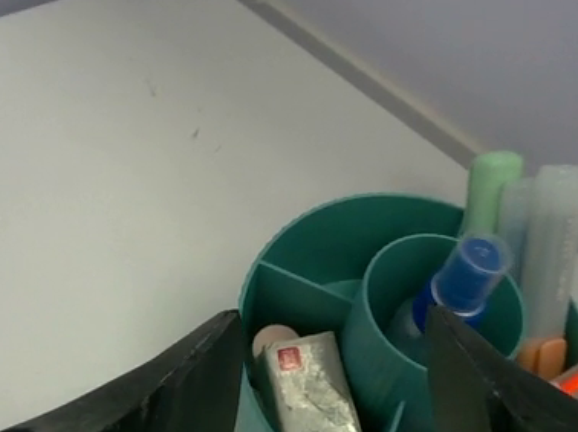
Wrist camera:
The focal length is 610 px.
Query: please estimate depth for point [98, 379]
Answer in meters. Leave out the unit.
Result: 0.300
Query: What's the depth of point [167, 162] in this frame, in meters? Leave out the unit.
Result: 0.401
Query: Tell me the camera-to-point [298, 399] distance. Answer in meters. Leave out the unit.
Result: 0.217
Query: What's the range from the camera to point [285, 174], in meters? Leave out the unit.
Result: 0.409
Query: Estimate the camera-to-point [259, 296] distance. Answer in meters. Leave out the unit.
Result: 0.258
